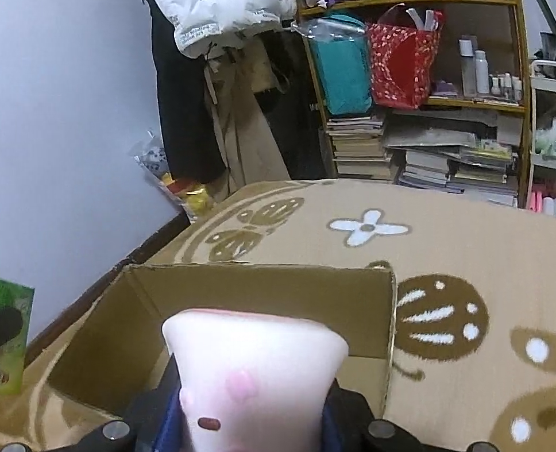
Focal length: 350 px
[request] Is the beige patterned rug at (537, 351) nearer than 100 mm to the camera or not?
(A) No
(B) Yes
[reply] A
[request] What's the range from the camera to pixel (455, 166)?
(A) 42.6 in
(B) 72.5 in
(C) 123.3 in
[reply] A
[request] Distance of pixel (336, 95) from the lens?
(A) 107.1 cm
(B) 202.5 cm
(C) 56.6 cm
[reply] A
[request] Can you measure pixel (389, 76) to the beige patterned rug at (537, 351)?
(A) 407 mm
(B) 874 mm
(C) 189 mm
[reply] B
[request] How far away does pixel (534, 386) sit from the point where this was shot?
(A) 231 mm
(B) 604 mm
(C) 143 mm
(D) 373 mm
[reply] A
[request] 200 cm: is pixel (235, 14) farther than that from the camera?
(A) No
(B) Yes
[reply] A
